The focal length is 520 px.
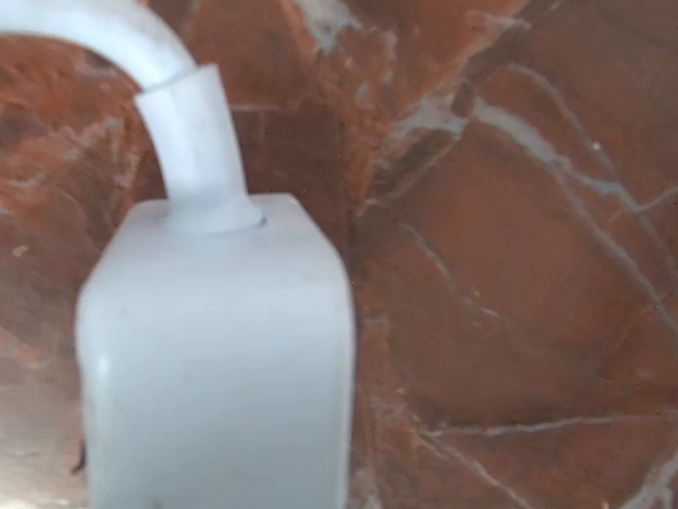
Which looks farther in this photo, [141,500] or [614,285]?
[614,285]

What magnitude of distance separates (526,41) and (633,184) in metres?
0.04

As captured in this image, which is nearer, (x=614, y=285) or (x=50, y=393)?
(x=50, y=393)

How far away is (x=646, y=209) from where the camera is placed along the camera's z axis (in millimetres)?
136

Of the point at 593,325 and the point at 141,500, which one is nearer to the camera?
the point at 141,500

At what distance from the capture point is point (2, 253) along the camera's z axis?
0.09 metres

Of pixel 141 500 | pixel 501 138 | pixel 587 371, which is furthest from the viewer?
pixel 587 371

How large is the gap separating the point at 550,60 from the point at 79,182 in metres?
0.10

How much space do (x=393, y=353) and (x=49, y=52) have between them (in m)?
0.09

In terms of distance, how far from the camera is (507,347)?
0.436 ft

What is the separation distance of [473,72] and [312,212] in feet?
0.14

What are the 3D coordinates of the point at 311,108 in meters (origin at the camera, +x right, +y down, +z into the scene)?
(-0.006, -0.028, 0.105)

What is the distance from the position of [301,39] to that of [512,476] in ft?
0.35

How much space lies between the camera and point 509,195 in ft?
0.41

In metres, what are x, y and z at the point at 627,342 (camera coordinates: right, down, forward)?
(0.063, 0.018, 0.143)

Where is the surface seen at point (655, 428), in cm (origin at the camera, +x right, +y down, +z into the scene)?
(7.2, 3.8, 15.1)

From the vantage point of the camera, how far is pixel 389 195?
0.12 m

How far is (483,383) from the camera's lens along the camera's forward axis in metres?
0.13

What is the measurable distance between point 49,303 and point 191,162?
5.6 cm

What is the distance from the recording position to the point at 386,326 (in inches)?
4.79

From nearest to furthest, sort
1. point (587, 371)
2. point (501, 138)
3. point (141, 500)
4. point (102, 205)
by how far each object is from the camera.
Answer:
point (141, 500), point (102, 205), point (501, 138), point (587, 371)

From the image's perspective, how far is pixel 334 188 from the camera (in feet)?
0.36

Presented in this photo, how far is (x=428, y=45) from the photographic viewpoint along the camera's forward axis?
0.363ft
